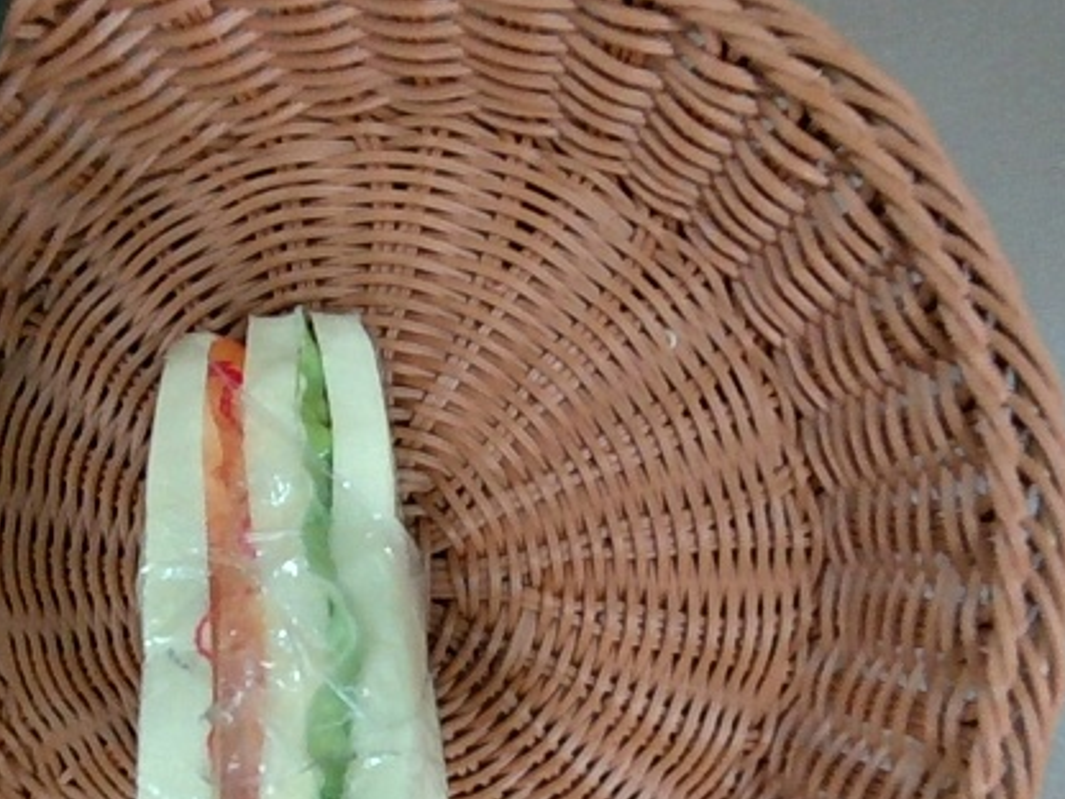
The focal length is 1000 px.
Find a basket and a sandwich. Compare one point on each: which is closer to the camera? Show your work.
Basket: pixel (718, 428), depth ~ 23.4 cm
Sandwich: pixel (288, 708), depth ~ 16.5 cm
Depths: 16.5 < 23.4
Closer to the camera: sandwich
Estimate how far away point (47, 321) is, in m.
0.243
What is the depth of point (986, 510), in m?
0.195
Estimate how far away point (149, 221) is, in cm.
24.0
